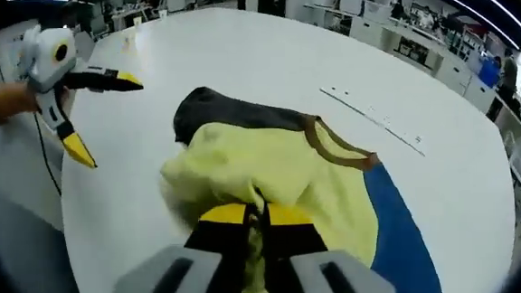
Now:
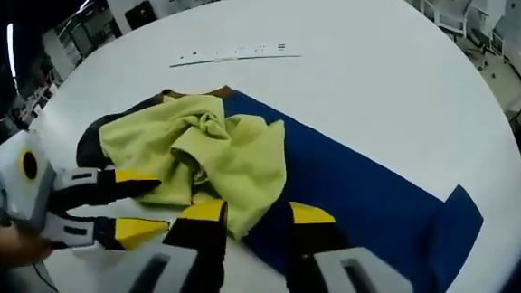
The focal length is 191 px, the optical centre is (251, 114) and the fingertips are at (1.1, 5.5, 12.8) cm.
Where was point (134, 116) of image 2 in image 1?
[290, 134]
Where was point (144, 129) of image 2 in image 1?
[300, 154]
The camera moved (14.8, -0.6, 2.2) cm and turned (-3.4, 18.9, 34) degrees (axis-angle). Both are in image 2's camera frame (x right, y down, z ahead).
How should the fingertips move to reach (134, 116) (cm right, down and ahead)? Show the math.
Same point in image 1: (290, 134)
Lens distortion: too large to triangulate
Estimated depth ≈ 24.0 cm
Right of the camera ≈ -17.1 cm
Down from the camera ≈ 0.2 cm
From the fingertips = (right, down, depth) - fingertips = (-17.1, 0.2, 24.0) - (1.1, 5.5, 12.8) = (-18.2, -5.3, 11.2) cm
Would closing now pinch that exact spot? no
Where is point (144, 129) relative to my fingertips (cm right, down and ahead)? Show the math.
Same point in image 1: (300, 154)
Lens distortion: too large to triangulate
Estimated depth ≈ 22.2 cm
Right of the camera ≈ -14.1 cm
Down from the camera ≈ 2.0 cm
From the fingertips = (right, down, depth) - fingertips = (-14.1, 2.0, 22.2) - (1.1, 5.5, 12.8) = (-15.2, -3.5, 9.4) cm
Would closing now pinch that exact spot? no
